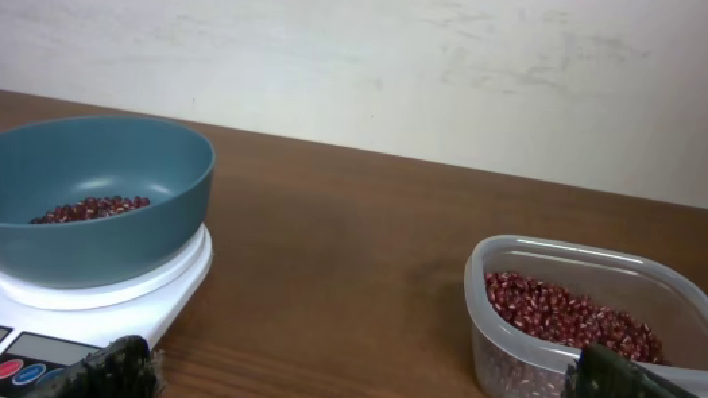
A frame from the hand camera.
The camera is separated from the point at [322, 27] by 56.7 centimetres.
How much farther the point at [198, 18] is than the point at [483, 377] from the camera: 30.7 centimetres.
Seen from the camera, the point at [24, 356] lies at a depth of 26.2 centimetres.
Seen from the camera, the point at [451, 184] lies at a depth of 57.0 centimetres.
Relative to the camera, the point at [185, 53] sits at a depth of 61.9 centimetres.
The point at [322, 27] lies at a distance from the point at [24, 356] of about 46.5 centimetres.
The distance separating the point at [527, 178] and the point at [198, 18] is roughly 50.1 centimetres.
